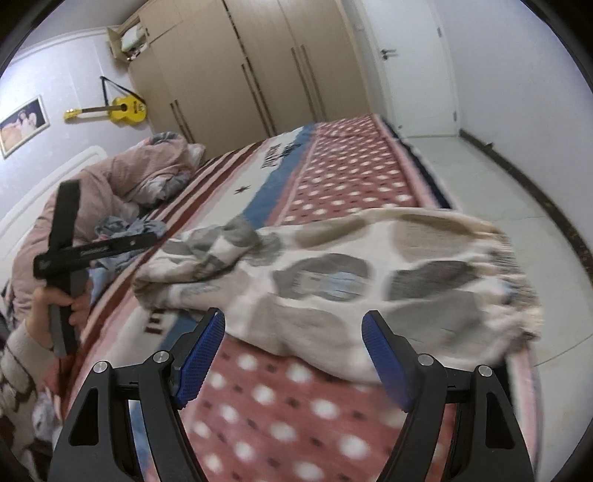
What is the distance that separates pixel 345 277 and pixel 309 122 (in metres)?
1.798

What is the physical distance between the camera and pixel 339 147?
64.9 centimetres

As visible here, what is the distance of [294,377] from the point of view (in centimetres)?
18.7

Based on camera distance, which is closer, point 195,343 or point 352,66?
point 195,343

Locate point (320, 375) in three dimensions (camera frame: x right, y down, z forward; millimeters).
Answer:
(26, 109, 182)

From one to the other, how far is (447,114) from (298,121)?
1665 mm

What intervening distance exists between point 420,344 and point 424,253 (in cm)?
11.8

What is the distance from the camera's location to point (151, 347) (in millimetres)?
273

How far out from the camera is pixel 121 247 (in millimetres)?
206

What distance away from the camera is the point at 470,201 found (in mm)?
1045

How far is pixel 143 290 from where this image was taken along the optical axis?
1.087ft

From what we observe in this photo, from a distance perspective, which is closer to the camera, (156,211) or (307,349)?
(307,349)

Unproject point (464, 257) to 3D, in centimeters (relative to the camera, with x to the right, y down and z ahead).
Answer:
(18.8, 0.6, 19.6)

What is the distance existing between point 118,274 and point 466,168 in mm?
2145

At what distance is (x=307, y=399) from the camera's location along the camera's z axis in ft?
0.546

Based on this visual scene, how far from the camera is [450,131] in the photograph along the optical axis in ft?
5.925

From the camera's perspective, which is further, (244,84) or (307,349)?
(244,84)

